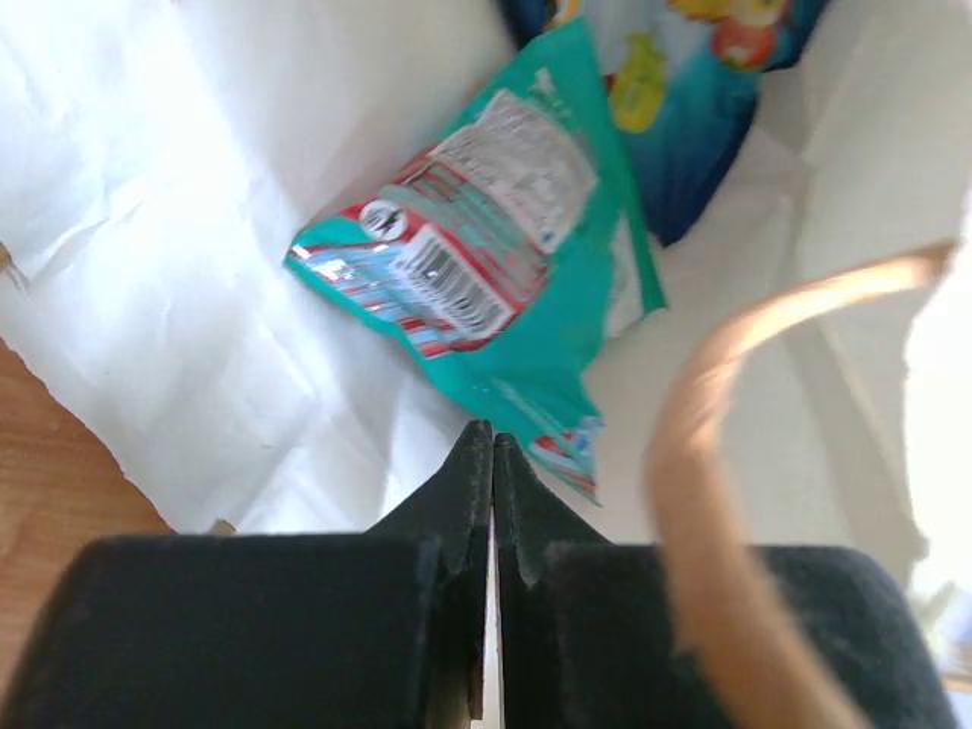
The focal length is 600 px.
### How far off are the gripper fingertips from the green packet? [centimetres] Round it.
6

